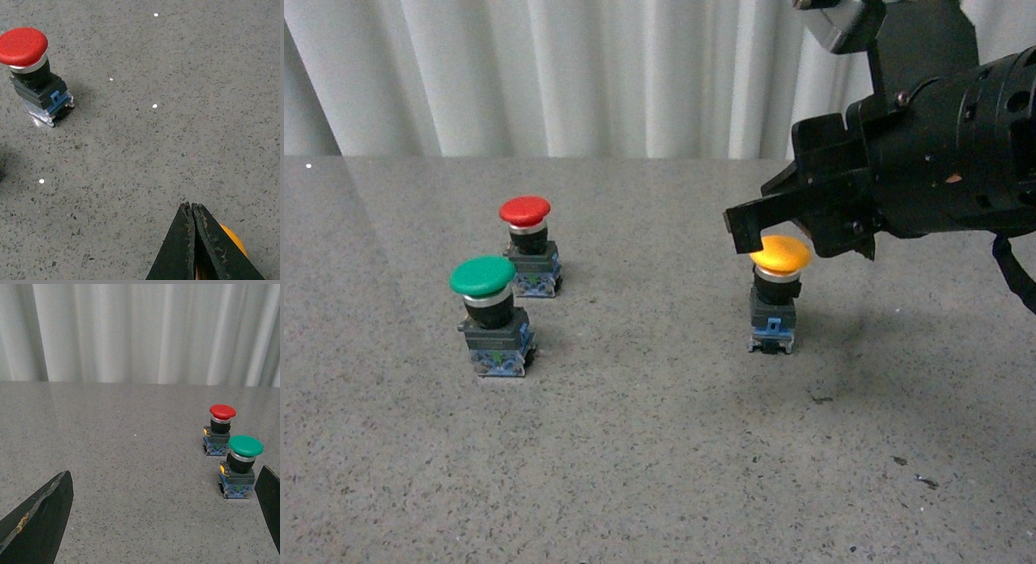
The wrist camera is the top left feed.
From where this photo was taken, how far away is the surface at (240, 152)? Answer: 0.24 m
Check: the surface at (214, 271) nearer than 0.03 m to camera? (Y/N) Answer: N
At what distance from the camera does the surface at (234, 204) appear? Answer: 0.22 m
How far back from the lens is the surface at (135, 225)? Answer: 0.21 m
